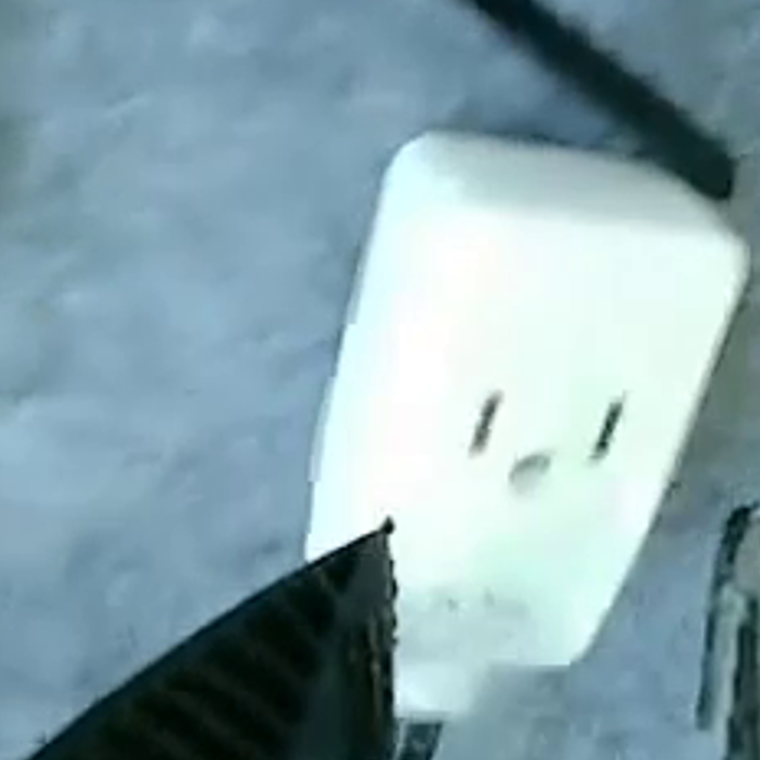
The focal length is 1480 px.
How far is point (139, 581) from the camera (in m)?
0.166
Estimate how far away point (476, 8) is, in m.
0.141
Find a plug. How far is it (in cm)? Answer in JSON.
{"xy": [548, 293], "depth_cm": 13.6}
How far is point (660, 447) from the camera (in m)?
0.148
